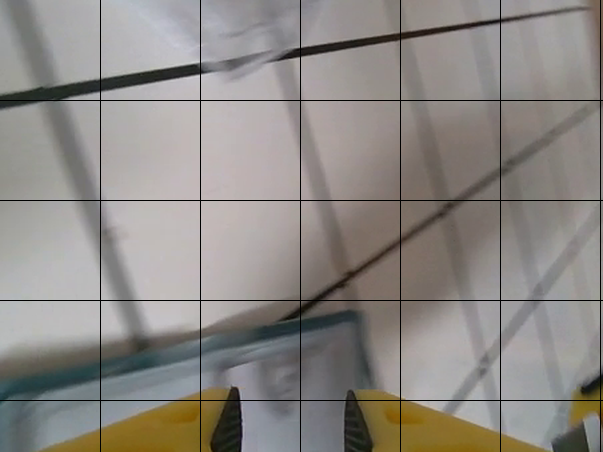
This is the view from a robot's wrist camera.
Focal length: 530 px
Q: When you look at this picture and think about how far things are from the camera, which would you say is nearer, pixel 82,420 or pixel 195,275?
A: pixel 82,420
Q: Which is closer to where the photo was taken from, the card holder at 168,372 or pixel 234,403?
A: pixel 234,403
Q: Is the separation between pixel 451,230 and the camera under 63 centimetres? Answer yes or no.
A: yes
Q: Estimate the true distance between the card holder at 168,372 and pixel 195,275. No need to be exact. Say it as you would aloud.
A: three centimetres
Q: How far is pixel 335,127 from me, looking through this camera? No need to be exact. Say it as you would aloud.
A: twenty-four centimetres
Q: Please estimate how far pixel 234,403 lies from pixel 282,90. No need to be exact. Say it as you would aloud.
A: fifteen centimetres
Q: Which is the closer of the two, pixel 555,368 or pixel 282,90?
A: pixel 282,90
